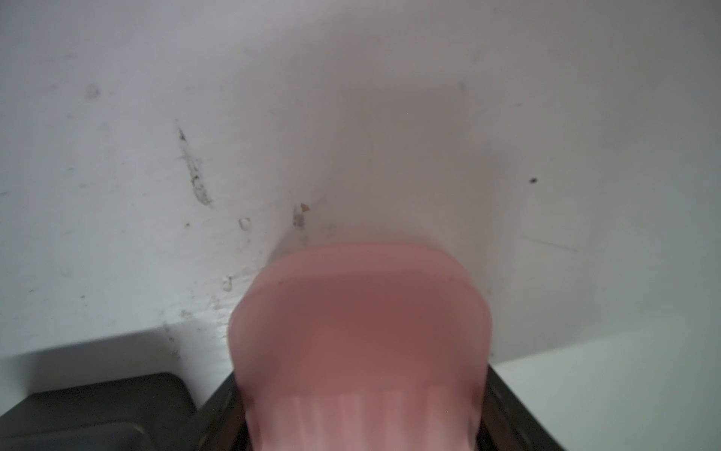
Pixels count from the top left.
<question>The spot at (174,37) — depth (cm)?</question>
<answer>6.4 cm</answer>
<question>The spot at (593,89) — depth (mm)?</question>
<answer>69 mm</answer>
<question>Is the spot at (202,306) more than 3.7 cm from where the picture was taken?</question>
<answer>yes</answer>
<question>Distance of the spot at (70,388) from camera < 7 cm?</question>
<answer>no</answer>
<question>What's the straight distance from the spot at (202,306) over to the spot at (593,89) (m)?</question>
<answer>0.135 m</answer>
